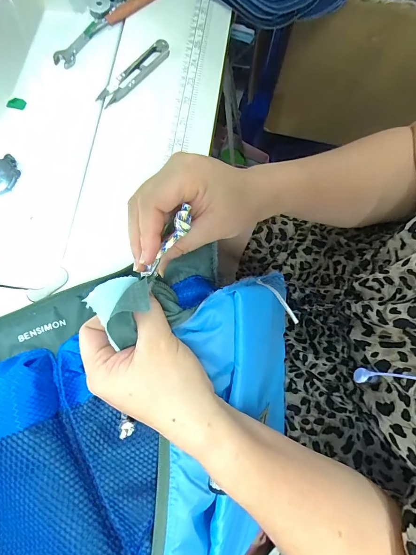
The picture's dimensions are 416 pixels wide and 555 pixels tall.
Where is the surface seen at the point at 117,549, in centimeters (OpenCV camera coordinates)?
(-6.6, 19.8, 23.1)

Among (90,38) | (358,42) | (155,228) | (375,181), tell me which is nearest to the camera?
(155,228)

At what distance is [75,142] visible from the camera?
33.1 centimetres

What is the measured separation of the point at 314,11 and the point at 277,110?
8.30 inches

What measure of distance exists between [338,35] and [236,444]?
0.503m

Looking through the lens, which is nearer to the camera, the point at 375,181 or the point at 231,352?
the point at 231,352

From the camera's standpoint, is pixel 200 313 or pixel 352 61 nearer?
pixel 200 313

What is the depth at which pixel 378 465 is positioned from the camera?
31.3cm

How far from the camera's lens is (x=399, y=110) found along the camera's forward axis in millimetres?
509

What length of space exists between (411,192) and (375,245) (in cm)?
6.6

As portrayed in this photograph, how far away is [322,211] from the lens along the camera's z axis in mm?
299

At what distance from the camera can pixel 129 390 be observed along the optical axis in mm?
195

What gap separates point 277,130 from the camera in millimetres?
621

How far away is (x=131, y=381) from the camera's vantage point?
195 mm

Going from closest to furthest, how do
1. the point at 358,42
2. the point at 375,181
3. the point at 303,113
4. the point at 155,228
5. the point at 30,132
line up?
the point at 155,228 → the point at 375,181 → the point at 30,132 → the point at 358,42 → the point at 303,113

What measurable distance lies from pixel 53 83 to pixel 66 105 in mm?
33

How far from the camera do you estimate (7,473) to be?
0.758ft

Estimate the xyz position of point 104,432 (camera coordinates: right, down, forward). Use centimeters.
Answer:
(-8.2, 12.3, 25.0)

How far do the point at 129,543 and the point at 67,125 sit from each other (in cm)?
38.7

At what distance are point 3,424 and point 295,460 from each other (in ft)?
0.666

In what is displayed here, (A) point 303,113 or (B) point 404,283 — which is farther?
(A) point 303,113

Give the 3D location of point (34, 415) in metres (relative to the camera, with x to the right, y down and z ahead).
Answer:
(-0.121, 0.096, 0.218)

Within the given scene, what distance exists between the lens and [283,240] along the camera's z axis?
0.472 meters
